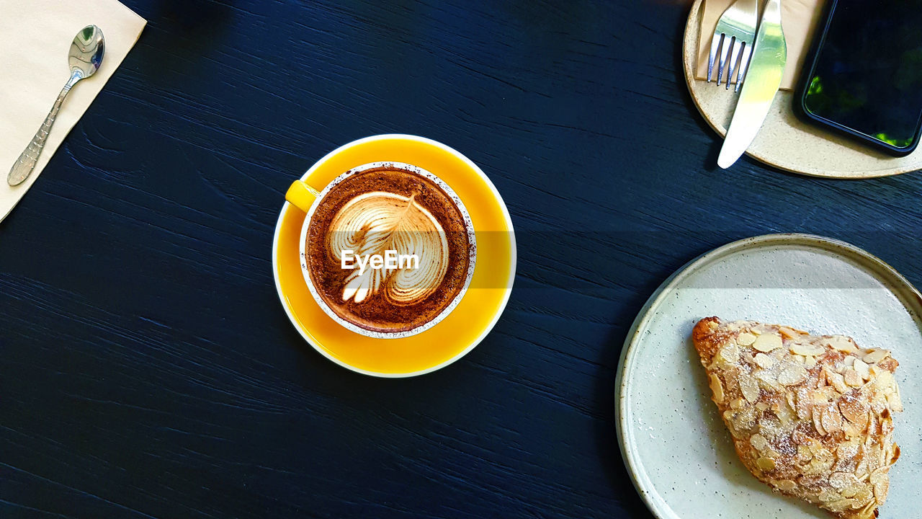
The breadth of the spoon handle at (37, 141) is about nine millimetres.
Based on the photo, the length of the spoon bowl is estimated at thirty-five millimetres.
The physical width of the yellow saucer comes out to one hundred forty-seven millimetres.
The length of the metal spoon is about one hundred fourteen millimetres.
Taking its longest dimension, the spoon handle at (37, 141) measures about eighty-one millimetres.
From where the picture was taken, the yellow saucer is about three hundred ninety millimetres away.
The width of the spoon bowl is twenty-one millimetres.
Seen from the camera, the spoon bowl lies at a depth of four hundred eleven millimetres.
